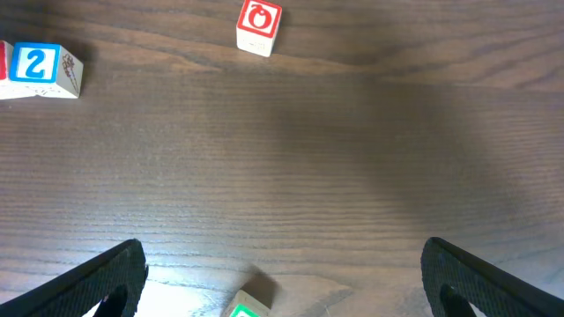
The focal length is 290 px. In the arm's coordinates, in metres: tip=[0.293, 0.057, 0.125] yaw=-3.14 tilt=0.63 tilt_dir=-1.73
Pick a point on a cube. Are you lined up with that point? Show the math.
Cube: pixel (259, 18)
Going straight down, the gripper lands at: (259, 233)
Gap right in the image ≈ -0.006 m
Gap up in the image ≈ 0.164 m
Image right, in the arm's axes = (cos(yaw), sin(yaw)) = (cos(-3.14), sin(-3.14)) = (-1.000, -0.002)
Image up, in the arm's axes = (-sin(yaw), cos(yaw)) = (0.002, -1.000)
Move = gap right × image right + gap up × image up = -0.006 × (-1.000, -0.002) + 0.164 × (0.002, -1.000) = (0.006, -0.164) m
Target = tip + move = (0.293, 0.057) + (0.006, -0.164) = (0.299, -0.107) m
Distance to move = √(0.006² + (-0.164)²) = 0.164 m
Lined up (within 0.02 m)? 0.164 ≥ 0.02, so no
